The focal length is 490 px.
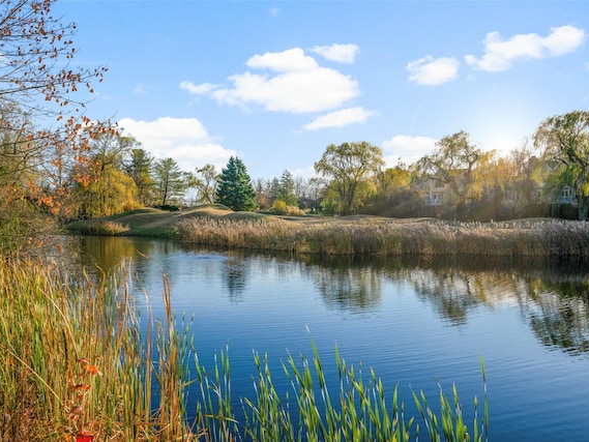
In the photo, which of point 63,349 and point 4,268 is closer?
point 63,349

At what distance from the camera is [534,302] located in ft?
38.9

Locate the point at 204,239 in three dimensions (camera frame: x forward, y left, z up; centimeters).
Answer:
(2762, 511, -106)

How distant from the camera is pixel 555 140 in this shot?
35.4 metres

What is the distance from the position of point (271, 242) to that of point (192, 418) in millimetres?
18963

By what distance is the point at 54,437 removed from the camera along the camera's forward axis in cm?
302

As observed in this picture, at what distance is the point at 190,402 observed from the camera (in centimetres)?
530

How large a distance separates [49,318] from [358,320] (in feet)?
22.6

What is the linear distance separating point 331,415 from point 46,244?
376 inches

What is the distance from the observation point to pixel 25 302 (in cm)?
522

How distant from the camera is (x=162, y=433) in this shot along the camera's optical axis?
3495mm

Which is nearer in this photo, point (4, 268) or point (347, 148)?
point (4, 268)

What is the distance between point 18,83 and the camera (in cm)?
632

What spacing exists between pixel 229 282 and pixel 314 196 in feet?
199

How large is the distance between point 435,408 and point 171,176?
2310 inches

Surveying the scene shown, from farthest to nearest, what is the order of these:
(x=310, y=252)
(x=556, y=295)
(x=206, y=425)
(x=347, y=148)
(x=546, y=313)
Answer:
(x=347, y=148), (x=310, y=252), (x=556, y=295), (x=546, y=313), (x=206, y=425)

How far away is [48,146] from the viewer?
6.82 meters

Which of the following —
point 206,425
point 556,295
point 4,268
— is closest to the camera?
point 206,425

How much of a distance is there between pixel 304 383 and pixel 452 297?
998cm

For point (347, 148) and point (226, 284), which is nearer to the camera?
point (226, 284)

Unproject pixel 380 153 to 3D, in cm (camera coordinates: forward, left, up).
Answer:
(5063, -893, 700)

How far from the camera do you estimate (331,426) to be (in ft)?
10.1

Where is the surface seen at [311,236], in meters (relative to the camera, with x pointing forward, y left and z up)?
(22.41, -0.76, -0.71)
